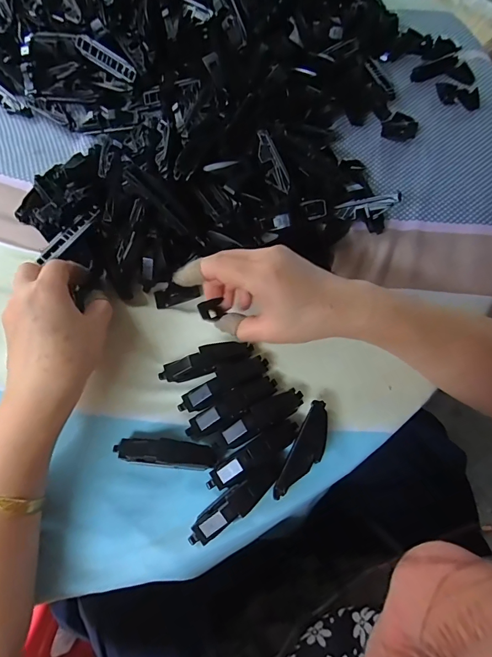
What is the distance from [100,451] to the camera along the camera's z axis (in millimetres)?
307

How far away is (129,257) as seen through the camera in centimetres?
35.9

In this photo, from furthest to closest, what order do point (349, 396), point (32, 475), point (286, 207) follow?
point (286, 207) → point (349, 396) → point (32, 475)

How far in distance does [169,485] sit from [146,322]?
0.142m

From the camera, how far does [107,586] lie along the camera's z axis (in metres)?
0.276

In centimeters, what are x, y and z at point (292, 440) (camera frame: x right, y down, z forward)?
(3.7, 8.9, 31.5)

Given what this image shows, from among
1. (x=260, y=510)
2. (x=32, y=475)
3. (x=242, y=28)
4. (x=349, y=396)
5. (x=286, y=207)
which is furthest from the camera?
(x=242, y=28)

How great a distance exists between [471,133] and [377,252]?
236 millimetres

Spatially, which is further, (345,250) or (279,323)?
(345,250)

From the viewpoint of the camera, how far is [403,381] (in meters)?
0.338

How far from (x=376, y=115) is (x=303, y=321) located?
0.360 m

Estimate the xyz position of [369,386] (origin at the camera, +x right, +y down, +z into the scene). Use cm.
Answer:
(10.7, 5.0, 34.1)

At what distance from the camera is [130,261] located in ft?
1.185

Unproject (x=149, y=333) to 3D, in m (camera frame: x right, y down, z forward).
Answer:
(-0.087, 0.004, 0.354)

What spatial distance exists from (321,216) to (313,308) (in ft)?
0.469

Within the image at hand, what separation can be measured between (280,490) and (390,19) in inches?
25.96

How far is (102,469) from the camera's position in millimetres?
301

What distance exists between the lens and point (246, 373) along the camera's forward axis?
335 millimetres

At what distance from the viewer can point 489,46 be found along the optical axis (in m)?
0.829

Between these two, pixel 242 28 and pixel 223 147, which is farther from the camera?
pixel 242 28

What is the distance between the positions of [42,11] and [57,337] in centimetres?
46.5

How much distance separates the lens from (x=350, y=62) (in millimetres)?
504

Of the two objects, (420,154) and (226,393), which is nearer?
(226,393)
